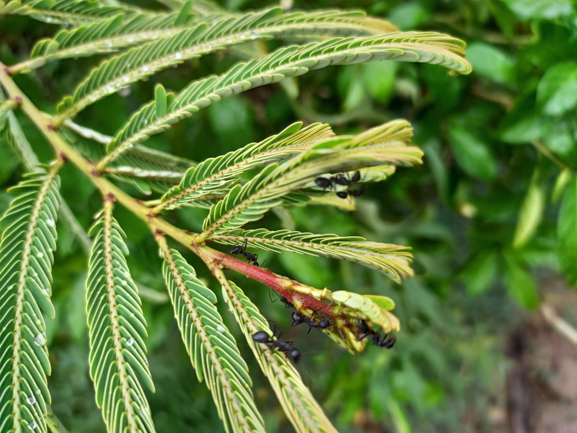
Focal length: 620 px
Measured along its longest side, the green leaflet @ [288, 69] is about 63 mm.
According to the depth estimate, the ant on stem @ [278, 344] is 99 mm from the camera.
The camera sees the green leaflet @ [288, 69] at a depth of 105 mm.
